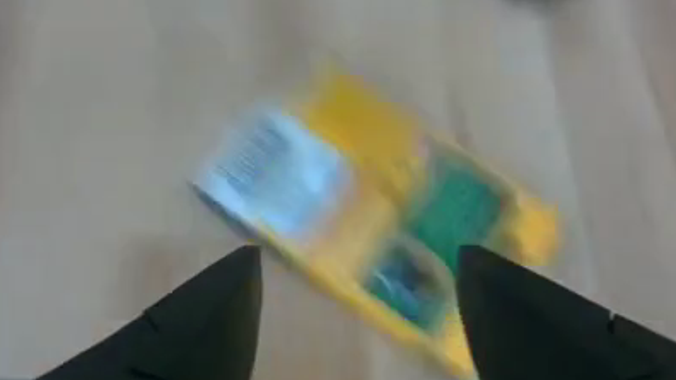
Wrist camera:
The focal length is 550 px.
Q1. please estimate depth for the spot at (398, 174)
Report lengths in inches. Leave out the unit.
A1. 8.4

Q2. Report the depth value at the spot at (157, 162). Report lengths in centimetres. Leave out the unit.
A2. 21.5

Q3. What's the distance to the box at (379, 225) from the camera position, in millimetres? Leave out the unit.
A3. 208

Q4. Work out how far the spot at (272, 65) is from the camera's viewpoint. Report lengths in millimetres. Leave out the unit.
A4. 233

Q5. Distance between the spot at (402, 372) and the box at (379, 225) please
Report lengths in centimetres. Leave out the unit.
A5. 5.3

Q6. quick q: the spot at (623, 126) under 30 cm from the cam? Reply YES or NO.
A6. YES

